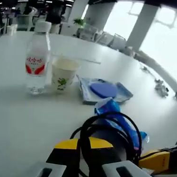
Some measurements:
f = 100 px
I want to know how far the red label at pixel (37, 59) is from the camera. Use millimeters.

179 millimeters

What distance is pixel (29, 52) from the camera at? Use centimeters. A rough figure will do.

17 centimeters

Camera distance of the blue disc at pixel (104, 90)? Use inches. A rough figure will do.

14 inches

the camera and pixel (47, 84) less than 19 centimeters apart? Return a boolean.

false

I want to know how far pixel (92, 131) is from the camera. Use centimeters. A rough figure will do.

14 centimeters

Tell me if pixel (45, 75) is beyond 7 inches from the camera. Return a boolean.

true

